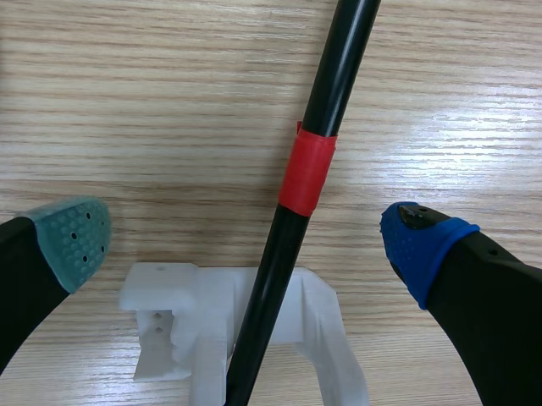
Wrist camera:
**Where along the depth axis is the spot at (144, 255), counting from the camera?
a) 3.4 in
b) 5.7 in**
b)

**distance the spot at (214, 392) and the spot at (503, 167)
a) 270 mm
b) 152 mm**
b)

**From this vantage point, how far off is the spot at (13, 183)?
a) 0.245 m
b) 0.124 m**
b)

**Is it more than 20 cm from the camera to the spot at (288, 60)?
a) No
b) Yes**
a)

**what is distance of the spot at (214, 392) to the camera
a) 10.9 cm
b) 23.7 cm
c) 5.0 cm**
a)

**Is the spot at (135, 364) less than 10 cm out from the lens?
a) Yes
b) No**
b)

